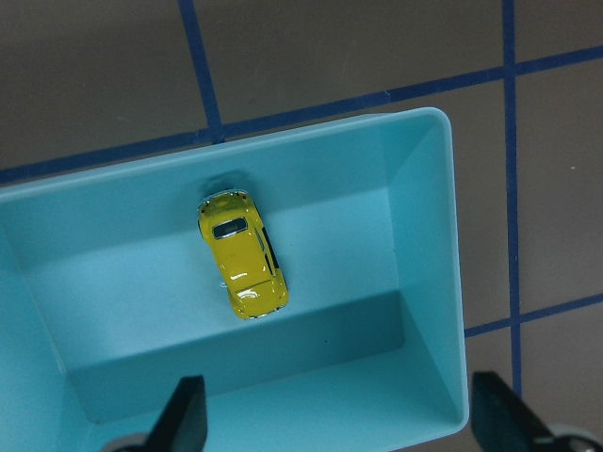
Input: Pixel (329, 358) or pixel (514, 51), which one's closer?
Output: pixel (514, 51)
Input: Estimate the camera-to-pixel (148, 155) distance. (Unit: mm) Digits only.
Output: 331
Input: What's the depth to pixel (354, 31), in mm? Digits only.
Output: 326
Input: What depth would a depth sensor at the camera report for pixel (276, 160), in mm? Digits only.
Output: 344
